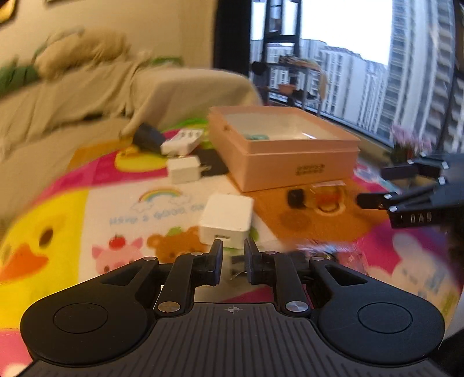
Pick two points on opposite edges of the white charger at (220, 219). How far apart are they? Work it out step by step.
True size ≈ 4.5 cm
Endpoints: (200, 216), (251, 224)
Size in pixels = √((251 - 200)² + (224 - 216)²) = 52 px
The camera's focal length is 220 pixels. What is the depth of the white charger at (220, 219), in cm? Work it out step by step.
Distance = focal length · true size / size in pixels = 220 · 4.5 / 52 = 19.0 cm
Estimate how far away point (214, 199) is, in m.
0.22
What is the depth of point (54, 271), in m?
0.14
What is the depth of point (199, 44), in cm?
77.0
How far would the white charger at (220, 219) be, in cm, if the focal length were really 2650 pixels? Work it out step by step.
Distance = focal length · true size / size in pixels = 2650 · 4.5 / 52 = 229.3 cm
